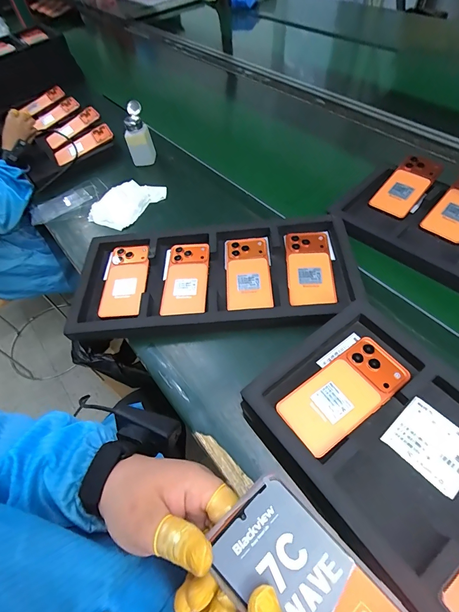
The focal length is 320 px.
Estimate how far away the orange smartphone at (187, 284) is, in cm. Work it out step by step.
Opposite edges: (188, 244), (181, 315)
Real size across the line of sight: about 12.5 cm
Size in pixels = sqrt((188 - 181)^2 + (315 - 244)^2) = 71 px
Depth = focal length * real size / size in pixels = 320 * 12.5 / 71 = 56.3 cm
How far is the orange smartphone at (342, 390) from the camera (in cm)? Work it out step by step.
Opposite edges: (295, 435), (390, 354)
Real size across the line of sight: about 15.3 cm
Size in pixels = sqrt((390 - 295)^2 + (435 - 354)^2) = 125 px
Depth = focal length * real size / size in pixels = 320 * 15.3 / 125 = 39.2 cm
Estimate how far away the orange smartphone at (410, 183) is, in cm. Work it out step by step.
Opposite edges: (428, 159), (384, 213)
Real size across the line of sight: about 14.1 cm
Size in pixels = sqrt((428 - 384)^2 + (213 - 159)^2) = 70 px
Depth = focal length * real size / size in pixels = 320 * 14.1 / 70 = 64.5 cm
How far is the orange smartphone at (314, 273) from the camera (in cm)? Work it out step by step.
Opposite edges: (306, 232), (313, 305)
Real size across the line of sight: about 12.6 cm
Size in pixels = sqrt((313 - 306)^2 + (305 - 232)^2) = 73 px
Depth = focal length * real size / size in pixels = 320 * 12.6 / 73 = 55.2 cm
